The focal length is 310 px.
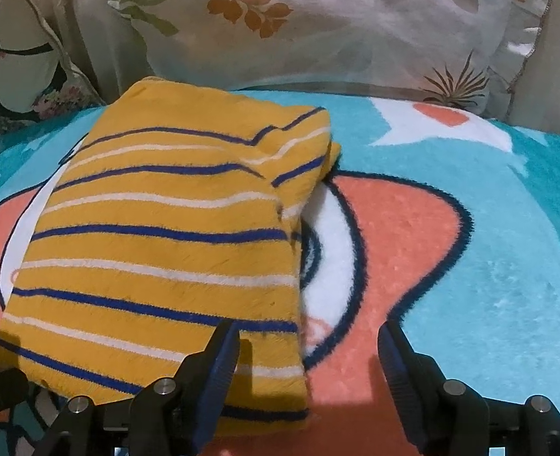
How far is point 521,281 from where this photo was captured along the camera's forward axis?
161 mm

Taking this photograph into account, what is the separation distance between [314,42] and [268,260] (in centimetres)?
24.0

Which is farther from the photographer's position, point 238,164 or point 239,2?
point 239,2

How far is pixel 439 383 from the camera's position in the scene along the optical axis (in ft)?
0.229

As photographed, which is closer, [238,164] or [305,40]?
[238,164]

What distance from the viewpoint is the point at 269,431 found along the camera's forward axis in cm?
11.5

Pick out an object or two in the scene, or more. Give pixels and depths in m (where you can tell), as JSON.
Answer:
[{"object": "blanket", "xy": [514, 250], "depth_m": 0.176}, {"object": "smaller printed cushion", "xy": [1, 69]}, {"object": "floral pillow", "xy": [338, 4], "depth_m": 0.227}]

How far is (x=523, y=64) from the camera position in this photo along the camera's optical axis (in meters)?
0.228

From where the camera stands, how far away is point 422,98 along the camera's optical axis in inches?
11.89

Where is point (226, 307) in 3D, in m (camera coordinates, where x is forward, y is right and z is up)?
(0.143, -0.026, -0.038)

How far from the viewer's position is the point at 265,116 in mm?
219

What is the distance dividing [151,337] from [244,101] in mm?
192

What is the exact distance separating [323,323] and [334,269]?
1.41 inches

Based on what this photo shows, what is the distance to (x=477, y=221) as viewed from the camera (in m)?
0.196

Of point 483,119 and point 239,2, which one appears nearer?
point 239,2

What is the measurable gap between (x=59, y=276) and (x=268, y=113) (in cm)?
18.5

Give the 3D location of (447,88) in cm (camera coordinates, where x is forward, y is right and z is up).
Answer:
(28.3, 18.3, 16.0)

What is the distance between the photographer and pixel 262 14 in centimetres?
24.7
